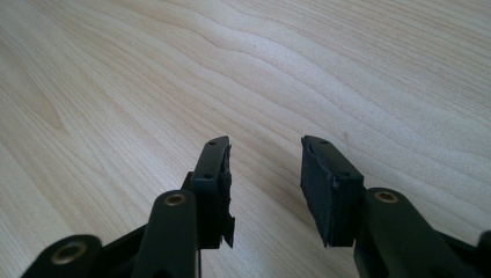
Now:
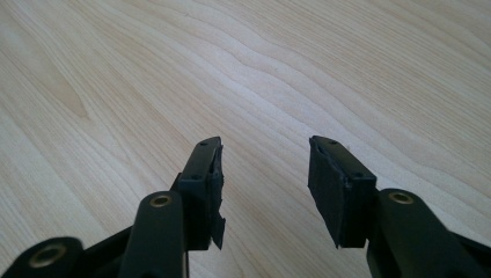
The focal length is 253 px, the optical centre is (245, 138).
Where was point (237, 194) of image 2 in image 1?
hidden
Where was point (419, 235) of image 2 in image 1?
on the gripper
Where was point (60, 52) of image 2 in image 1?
[34, 62]
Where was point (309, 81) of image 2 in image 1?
[295, 55]
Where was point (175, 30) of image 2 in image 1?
[142, 18]
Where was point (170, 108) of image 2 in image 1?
[141, 108]
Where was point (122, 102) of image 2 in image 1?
[93, 108]
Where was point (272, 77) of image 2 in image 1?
[250, 56]
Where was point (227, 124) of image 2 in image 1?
[201, 120]
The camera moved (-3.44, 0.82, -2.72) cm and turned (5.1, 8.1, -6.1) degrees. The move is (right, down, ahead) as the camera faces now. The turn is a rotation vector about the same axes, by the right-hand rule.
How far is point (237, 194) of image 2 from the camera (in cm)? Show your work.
Same point in image 1: hidden, so can't triangulate
Estimated depth ≈ 15.7 cm
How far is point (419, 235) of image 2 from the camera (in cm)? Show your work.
Same point in image 1: it moves with the camera, so can't triangulate
Estimated depth ≈ 5.5 cm
